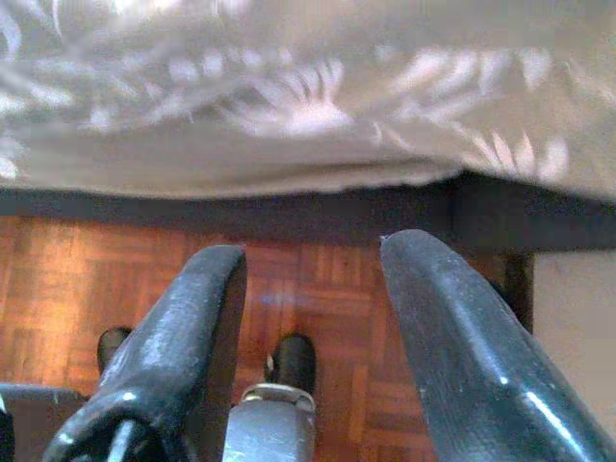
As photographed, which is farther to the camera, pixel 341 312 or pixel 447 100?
pixel 341 312

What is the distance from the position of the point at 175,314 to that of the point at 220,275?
1.5 centimetres

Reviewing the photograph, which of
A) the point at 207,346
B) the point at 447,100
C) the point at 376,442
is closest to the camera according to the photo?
the point at 207,346

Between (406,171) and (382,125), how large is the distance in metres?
0.129

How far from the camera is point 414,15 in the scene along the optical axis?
15.3cm

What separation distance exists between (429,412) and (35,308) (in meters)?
0.788

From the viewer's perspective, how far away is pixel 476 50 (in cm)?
16.4

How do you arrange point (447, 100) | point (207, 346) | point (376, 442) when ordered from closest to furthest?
point (207, 346), point (447, 100), point (376, 442)

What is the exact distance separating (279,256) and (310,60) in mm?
515

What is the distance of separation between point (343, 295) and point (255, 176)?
0.373m

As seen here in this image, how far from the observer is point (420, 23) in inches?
6.13

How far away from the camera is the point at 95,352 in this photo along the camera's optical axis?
2.171ft

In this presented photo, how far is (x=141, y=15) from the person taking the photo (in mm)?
162

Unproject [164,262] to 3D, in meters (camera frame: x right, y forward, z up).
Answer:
(-0.250, 0.678, -0.065)

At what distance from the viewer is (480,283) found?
0.069m

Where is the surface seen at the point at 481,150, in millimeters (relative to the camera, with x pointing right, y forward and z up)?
(97, 212, 41)

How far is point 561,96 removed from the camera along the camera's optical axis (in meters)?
0.160

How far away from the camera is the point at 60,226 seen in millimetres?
691

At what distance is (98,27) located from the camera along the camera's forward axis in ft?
0.557

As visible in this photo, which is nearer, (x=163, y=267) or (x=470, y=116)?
(x=470, y=116)

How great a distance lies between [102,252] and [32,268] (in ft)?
0.425

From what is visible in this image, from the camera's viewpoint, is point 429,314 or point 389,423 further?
point 389,423

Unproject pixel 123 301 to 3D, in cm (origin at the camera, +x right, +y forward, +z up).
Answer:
(-31.9, 67.2, -13.3)
